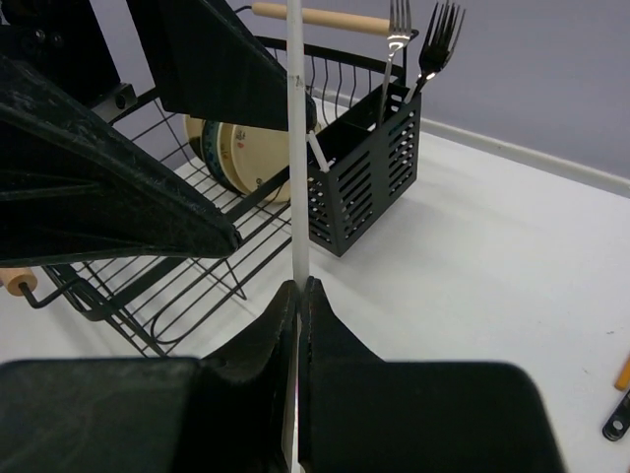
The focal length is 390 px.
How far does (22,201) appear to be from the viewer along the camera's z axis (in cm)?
11.3

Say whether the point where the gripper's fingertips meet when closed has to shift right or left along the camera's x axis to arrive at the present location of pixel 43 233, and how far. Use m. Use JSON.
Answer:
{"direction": "left", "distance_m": 0.079}

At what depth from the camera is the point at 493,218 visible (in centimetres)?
48.0

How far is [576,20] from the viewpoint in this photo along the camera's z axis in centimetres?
42.9

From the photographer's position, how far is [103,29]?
1.781 feet

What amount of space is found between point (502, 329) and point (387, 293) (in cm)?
12.1

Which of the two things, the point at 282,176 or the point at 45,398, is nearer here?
the point at 45,398

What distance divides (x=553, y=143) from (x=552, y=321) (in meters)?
0.28

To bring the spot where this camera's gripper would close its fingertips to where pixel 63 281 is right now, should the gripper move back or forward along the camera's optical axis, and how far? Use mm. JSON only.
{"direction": "forward", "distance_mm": 161}

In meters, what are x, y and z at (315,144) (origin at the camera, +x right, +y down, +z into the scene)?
(-0.001, -0.077, 0.315)

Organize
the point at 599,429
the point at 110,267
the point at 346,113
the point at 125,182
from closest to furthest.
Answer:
the point at 125,182 → the point at 599,429 → the point at 346,113 → the point at 110,267

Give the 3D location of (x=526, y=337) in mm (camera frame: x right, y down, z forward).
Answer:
(202, 95, 373)

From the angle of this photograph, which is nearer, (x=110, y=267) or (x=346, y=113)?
(x=346, y=113)

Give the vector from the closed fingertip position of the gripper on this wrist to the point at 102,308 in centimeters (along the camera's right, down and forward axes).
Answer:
(-16.0, 3.4, 14.8)

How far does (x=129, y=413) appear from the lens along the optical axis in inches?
1.23

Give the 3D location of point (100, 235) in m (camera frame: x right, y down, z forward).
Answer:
(-0.065, -0.001, 0.117)

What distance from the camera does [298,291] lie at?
0.426ft

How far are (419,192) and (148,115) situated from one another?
1.504ft

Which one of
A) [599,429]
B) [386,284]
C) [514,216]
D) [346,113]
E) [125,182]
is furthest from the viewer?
[514,216]

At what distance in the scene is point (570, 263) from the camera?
1.371 feet

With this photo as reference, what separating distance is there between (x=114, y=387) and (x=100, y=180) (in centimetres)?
8.4

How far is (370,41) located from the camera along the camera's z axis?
0.65m

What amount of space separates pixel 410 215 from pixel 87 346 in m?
0.43

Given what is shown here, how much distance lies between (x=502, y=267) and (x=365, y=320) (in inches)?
6.48

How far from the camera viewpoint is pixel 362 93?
0.72 meters

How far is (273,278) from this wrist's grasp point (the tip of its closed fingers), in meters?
0.34

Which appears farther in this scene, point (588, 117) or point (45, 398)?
point (588, 117)
